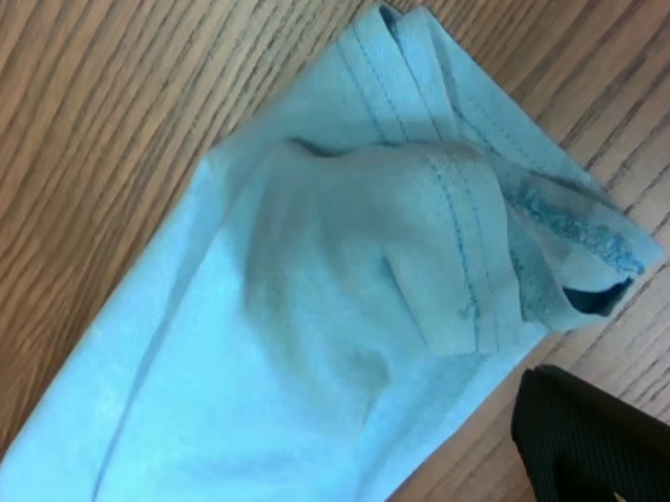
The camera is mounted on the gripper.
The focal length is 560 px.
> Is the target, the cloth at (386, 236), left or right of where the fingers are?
right
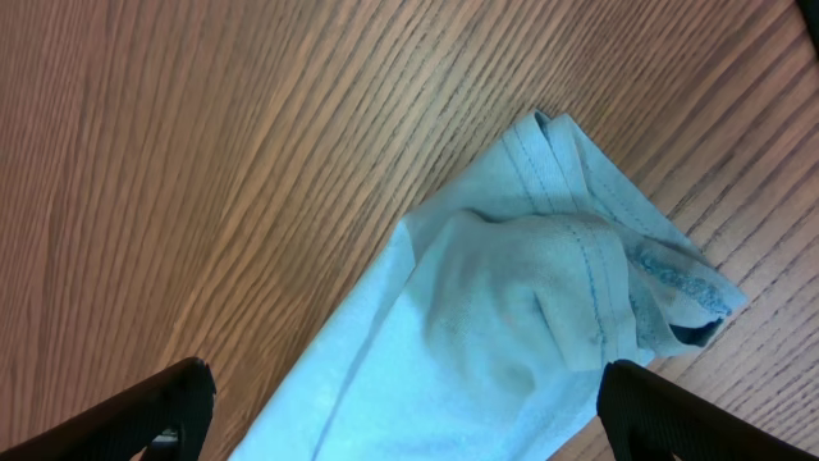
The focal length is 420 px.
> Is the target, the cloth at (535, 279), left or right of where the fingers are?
right
